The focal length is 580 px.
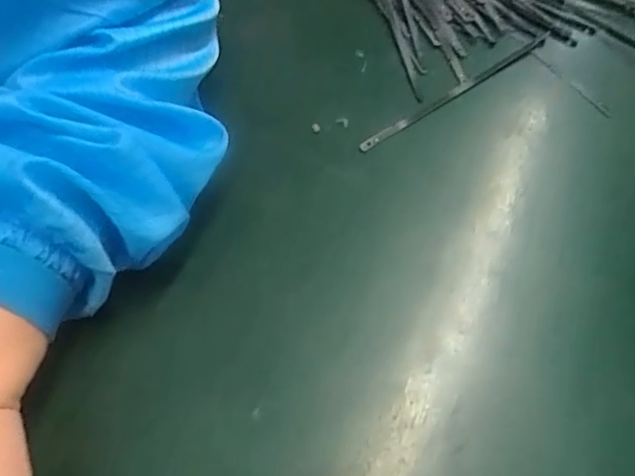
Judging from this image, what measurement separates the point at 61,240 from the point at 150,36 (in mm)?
91

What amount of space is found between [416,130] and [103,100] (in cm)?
15.1

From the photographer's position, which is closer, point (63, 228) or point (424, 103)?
point (63, 228)

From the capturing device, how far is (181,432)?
30.9 centimetres

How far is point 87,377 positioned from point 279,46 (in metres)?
0.20

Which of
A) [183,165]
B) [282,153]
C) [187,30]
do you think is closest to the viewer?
[183,165]

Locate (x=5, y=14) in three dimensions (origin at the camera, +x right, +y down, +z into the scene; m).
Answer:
(-0.109, -0.078, 0.210)

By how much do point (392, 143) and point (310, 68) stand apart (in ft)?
0.21

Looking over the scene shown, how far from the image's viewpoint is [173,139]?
0.23m

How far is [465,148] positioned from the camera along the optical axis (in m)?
0.32

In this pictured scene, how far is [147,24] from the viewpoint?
0.24 m

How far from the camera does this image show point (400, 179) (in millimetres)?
309

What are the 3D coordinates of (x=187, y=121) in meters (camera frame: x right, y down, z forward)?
(-0.051, -0.046, 0.235)

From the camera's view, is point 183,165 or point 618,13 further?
point 618,13

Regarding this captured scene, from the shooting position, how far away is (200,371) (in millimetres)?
304

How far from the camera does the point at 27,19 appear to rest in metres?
0.21

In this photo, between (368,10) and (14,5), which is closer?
(14,5)

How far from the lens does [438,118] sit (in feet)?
0.99

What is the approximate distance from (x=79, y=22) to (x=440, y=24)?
196mm

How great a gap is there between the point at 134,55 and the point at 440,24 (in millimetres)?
177

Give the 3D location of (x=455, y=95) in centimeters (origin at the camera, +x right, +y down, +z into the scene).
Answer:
(7.2, -7.5, 30.3)

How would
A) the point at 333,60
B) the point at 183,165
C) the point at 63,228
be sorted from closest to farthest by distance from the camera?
the point at 63,228, the point at 183,165, the point at 333,60

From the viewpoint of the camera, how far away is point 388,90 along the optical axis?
0.31 m
